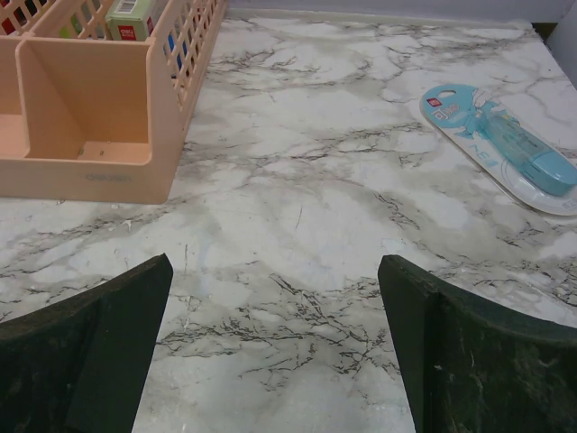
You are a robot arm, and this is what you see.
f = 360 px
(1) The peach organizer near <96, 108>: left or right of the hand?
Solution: left
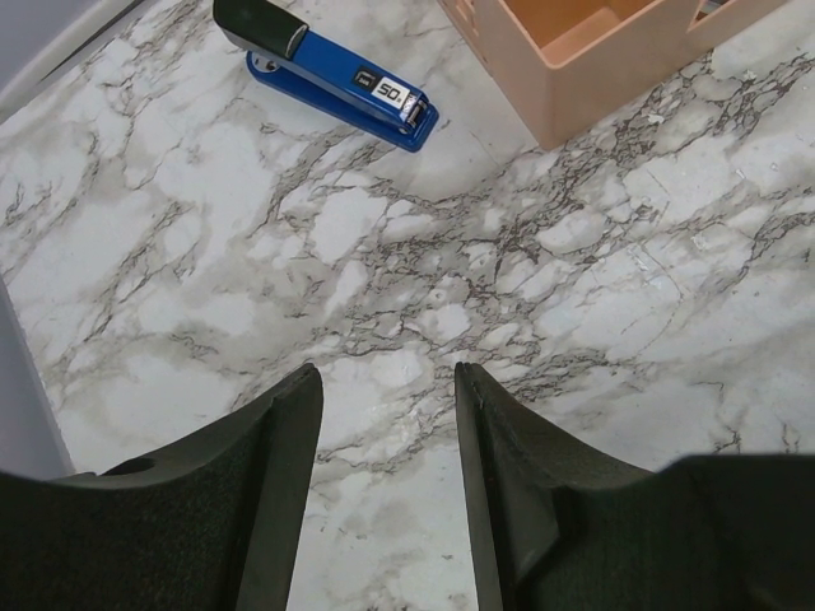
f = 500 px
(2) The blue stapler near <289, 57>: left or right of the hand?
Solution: left
